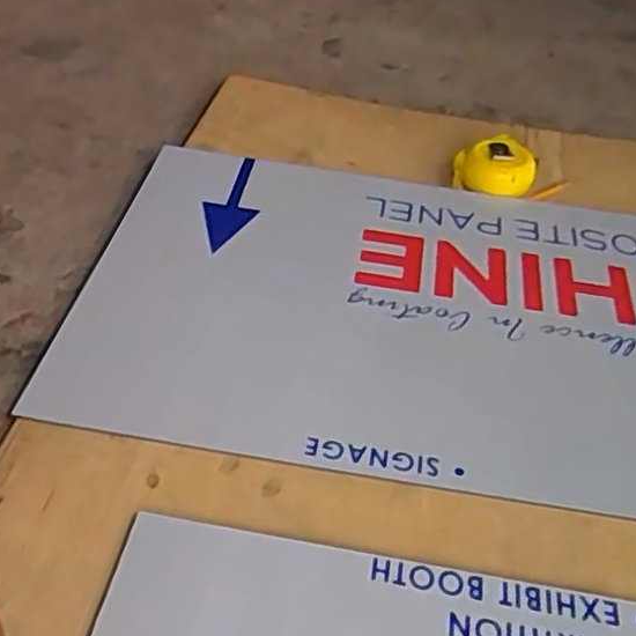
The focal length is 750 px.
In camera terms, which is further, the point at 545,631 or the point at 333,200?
the point at 333,200

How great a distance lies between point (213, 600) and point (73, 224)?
397 mm

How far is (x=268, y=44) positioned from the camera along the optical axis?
3.333ft

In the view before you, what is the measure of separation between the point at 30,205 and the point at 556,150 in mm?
585

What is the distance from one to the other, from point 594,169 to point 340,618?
58.5cm

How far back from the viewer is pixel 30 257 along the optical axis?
2.213 feet

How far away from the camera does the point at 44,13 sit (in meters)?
1.140

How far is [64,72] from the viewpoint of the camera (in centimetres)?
94.2

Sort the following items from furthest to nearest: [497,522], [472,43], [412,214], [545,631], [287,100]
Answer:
[472,43] > [287,100] > [412,214] > [497,522] > [545,631]

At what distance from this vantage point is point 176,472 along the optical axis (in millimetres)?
513

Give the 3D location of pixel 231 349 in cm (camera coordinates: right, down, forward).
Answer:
(-7.9, 2.9, 68.9)

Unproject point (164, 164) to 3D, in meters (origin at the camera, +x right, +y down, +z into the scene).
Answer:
(-0.157, -0.157, 0.764)

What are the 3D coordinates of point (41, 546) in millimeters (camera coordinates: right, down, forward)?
(-175, 144, 476)

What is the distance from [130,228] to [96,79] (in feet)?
1.065

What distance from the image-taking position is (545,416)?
67.9 cm

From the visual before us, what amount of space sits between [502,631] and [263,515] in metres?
0.165

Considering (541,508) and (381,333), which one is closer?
(541,508)

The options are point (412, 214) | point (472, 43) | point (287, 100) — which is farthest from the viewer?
point (472, 43)

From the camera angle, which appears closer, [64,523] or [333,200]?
[64,523]

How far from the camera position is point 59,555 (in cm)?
47.5

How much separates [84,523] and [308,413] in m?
0.259

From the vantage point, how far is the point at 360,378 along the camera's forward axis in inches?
26.63

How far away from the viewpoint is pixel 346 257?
683mm
